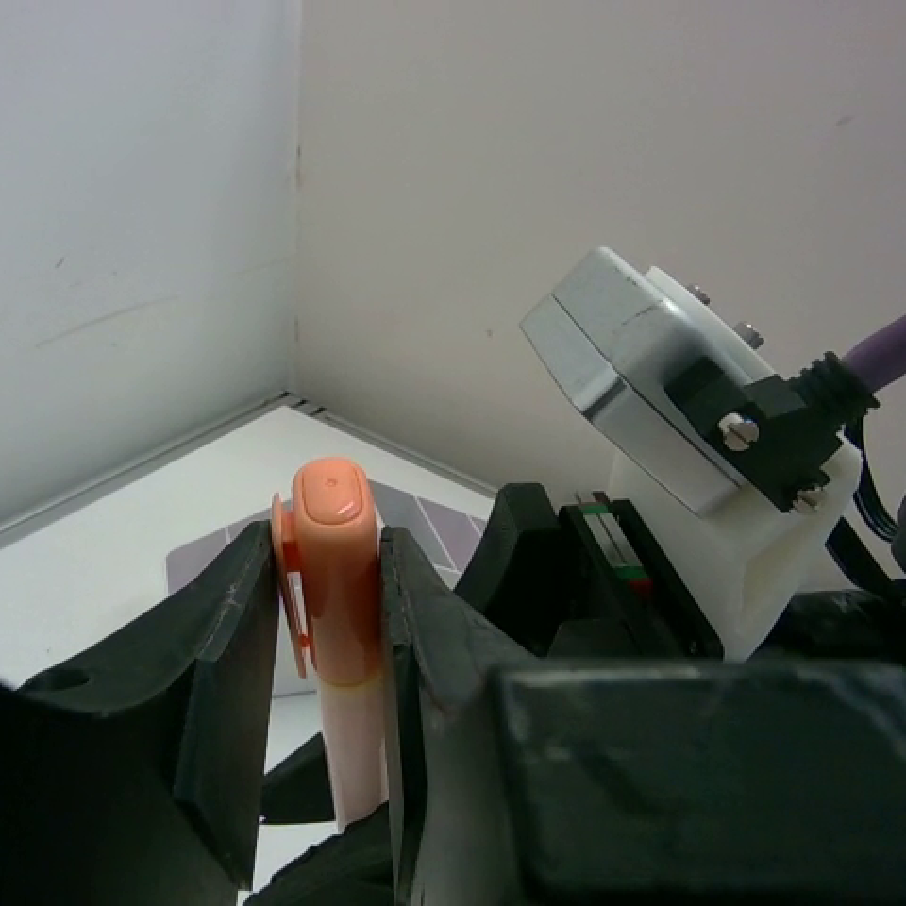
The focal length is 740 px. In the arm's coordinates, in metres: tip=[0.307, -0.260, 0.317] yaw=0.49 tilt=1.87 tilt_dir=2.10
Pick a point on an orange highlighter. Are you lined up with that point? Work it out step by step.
Orange highlighter: pixel (323, 538)
Spot straight below the gripper: (301, 761)
Offset right in the picture: about -0.002 m
Offset up in the picture: about -0.021 m, ignoring height (the point only appears above the landing spot because of the viewpoint)
Picture right, in the arm's axes = (cos(yaw), sin(yaw)) = (cos(0.49), sin(0.49)) = (0.882, 0.471)
Picture up, in the arm's axes = (-sin(yaw), cos(yaw)) = (-0.471, 0.882)
Move = offset right * picture right + offset up * picture up = -0.002 * (0.882, 0.471) + (-0.021) * (-0.471, 0.882) = (0.008, -0.019) m
Goal = tip + move = (0.307, -0.260) + (0.008, -0.019) = (0.315, -0.279) m
Length of the move = sqrt(0.008^2 + (-0.019)^2) = 0.021 m
Lined up (within 0.02 m)? 0.021 >= 0.02, so no
